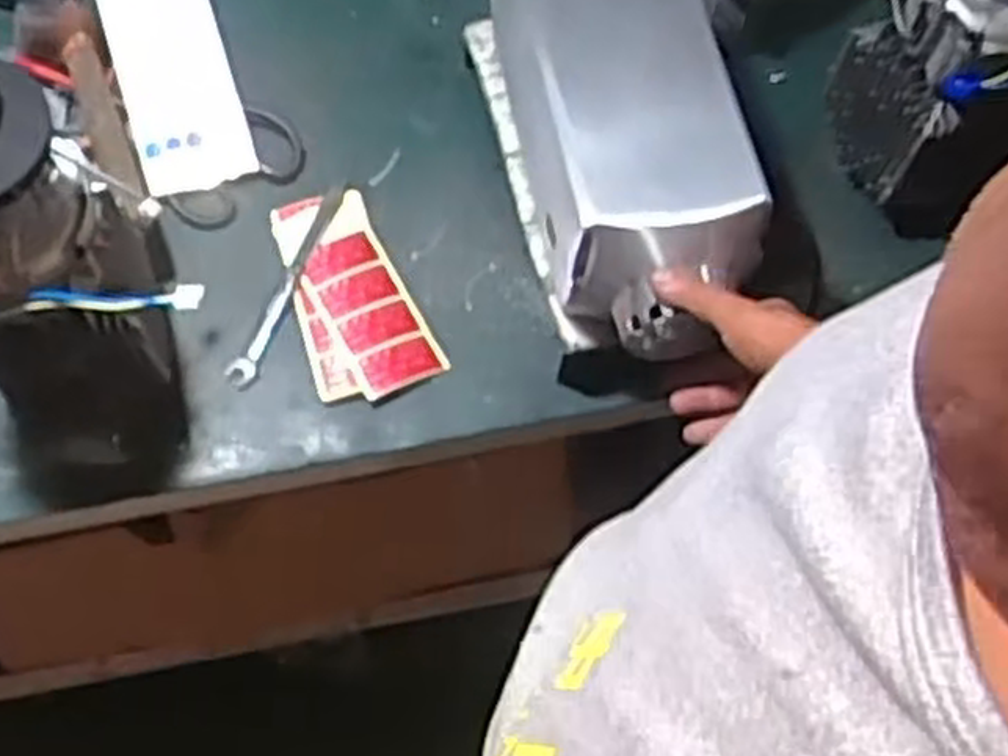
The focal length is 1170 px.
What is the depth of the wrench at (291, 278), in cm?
97.5
